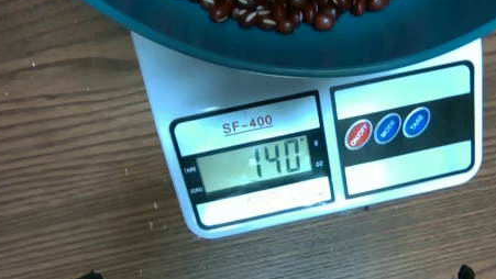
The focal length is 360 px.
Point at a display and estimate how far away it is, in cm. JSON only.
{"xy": [273, 160], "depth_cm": 17.1}
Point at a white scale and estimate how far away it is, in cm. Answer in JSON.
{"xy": [291, 149], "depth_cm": 17.1}
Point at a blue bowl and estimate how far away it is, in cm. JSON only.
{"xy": [458, 3], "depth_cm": 10.4}
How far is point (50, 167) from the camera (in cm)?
17.9
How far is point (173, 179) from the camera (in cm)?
16.9
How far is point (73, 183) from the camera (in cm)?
18.2
